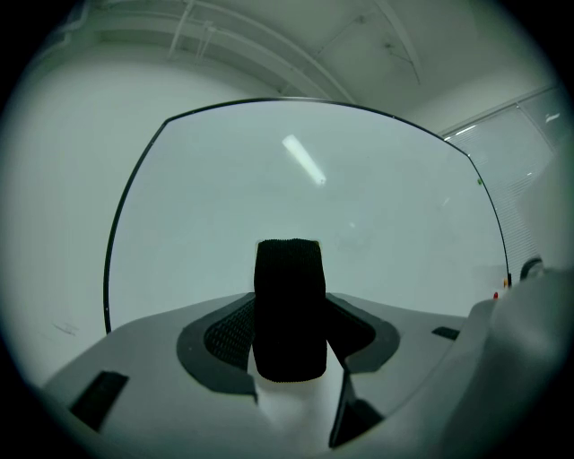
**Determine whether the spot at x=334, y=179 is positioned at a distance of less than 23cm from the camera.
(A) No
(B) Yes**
(B) Yes

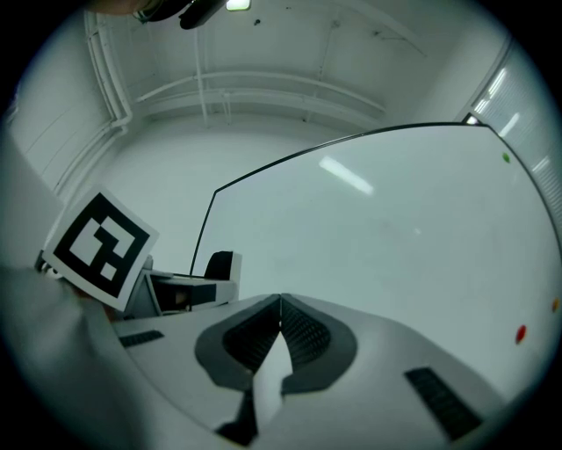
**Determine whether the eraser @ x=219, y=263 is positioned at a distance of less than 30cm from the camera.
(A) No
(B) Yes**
(B) Yes

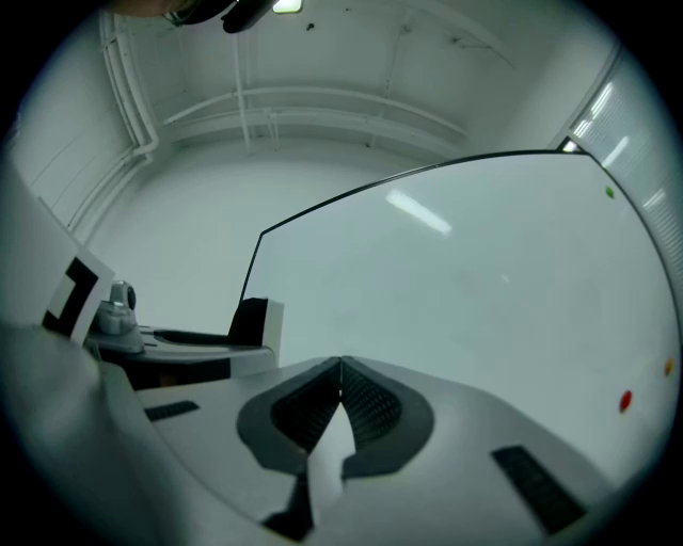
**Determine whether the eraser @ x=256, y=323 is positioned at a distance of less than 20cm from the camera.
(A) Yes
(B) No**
(A) Yes

